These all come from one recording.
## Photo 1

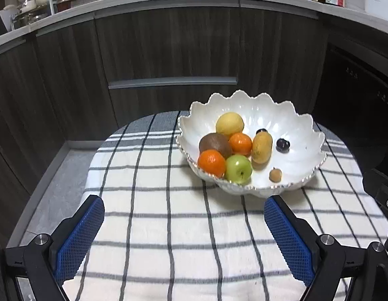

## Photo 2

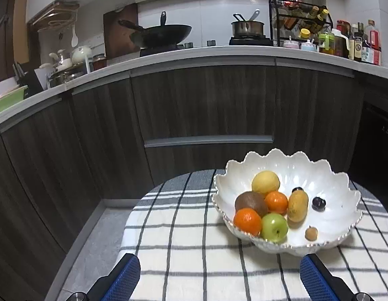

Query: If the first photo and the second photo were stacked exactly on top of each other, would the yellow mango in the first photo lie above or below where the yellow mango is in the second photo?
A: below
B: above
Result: B
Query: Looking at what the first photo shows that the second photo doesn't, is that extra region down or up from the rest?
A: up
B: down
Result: B
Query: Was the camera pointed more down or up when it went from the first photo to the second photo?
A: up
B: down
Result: A
